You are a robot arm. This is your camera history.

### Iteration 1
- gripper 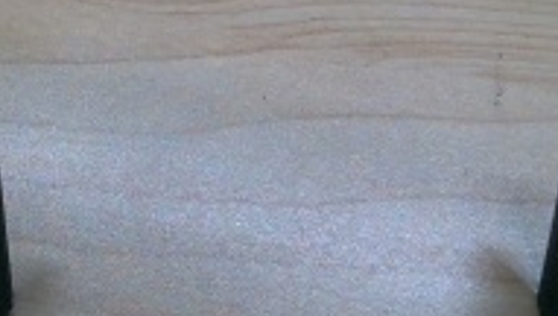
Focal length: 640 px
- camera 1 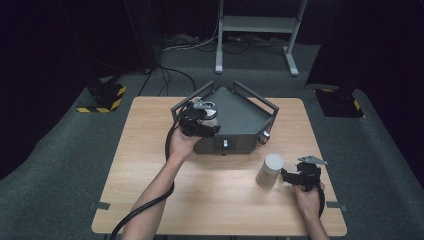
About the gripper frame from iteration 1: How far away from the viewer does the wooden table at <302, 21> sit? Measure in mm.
163


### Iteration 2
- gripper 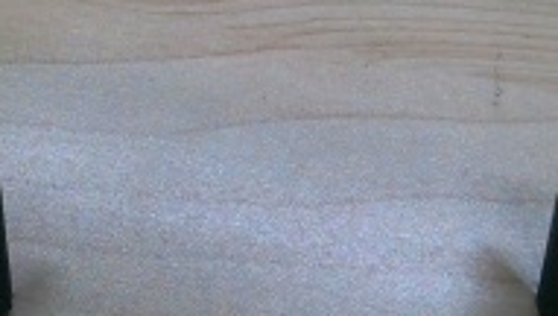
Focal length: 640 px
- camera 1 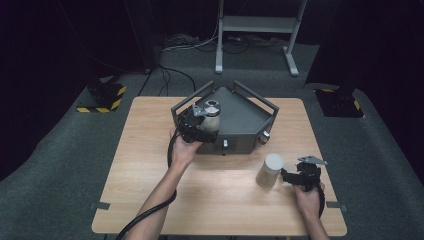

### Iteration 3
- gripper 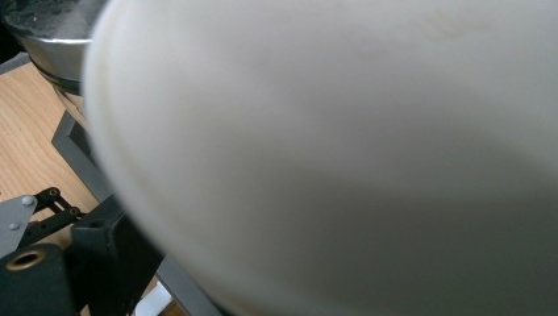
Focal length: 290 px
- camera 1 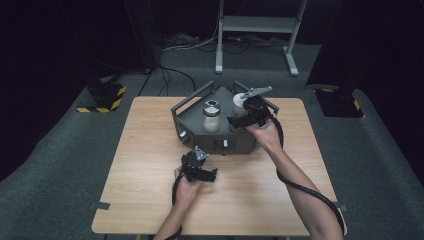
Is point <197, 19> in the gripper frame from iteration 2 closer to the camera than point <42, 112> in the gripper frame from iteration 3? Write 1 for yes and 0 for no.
1

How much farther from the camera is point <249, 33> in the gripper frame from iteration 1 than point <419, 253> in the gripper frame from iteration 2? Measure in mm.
21

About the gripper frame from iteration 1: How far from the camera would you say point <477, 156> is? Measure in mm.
149

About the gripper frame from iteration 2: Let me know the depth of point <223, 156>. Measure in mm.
147

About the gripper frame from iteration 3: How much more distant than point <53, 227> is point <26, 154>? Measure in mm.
90

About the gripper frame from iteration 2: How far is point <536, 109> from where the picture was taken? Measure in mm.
155

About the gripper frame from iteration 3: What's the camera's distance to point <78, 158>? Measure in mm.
174

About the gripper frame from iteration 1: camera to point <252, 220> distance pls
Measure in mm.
140

